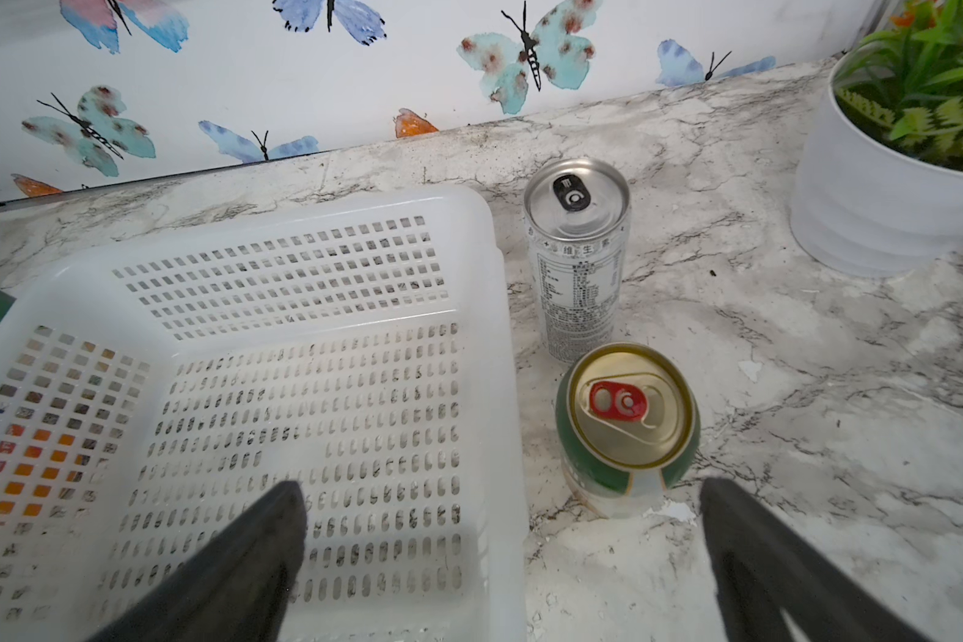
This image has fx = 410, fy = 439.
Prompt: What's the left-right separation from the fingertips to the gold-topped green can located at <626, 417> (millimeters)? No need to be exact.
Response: 57 millimetres to the right

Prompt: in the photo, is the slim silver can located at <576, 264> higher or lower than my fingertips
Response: higher

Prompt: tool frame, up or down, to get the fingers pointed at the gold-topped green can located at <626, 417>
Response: down

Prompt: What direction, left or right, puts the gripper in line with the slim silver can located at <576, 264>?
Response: right

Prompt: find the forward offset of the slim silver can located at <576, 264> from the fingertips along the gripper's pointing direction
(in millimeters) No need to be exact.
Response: 125 millimetres

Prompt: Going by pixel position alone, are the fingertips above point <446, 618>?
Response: yes

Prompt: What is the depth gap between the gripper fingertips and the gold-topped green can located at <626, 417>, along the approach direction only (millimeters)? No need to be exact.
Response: 72 millimetres

